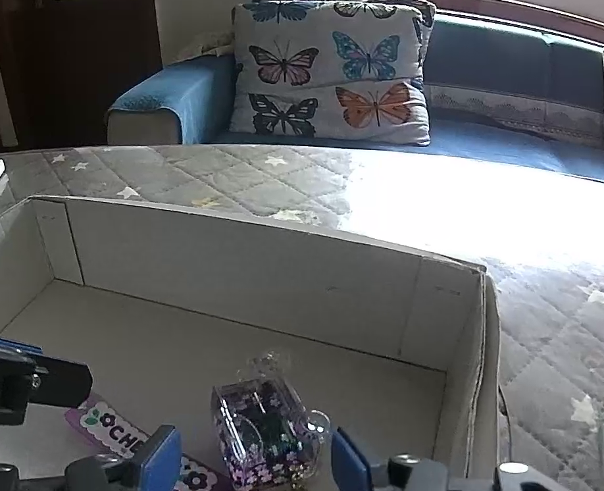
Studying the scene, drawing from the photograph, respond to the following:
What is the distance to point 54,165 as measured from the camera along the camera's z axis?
0.516 metres

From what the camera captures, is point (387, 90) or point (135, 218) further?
point (387, 90)

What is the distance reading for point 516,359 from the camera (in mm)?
263

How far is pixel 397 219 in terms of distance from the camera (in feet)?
1.293

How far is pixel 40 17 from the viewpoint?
199.9 cm

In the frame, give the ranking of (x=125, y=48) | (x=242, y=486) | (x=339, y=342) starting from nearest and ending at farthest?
(x=242, y=486) → (x=339, y=342) → (x=125, y=48)

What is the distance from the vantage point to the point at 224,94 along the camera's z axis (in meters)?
1.497

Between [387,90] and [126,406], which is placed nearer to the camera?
[126,406]

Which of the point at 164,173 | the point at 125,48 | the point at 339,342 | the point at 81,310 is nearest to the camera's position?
the point at 339,342

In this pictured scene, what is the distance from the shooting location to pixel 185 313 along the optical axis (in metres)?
0.288

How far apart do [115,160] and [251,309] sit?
324 millimetres

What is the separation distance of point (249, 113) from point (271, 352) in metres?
1.319

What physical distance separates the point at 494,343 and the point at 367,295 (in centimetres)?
7.8

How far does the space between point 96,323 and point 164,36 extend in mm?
1865

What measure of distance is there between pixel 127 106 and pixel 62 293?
39.15 inches

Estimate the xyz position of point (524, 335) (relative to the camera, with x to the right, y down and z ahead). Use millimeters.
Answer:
(140, 51, 280)

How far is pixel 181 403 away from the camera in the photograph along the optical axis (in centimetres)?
23.1

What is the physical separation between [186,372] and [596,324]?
268 mm

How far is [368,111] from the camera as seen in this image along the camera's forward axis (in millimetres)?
1446

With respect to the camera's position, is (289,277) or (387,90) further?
(387,90)

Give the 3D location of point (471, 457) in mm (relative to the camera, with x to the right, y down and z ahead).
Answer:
(54, 63, 135)

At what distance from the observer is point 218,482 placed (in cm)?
18.5

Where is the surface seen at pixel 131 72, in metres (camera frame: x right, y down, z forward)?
(-0.763, -0.826, 2.088)
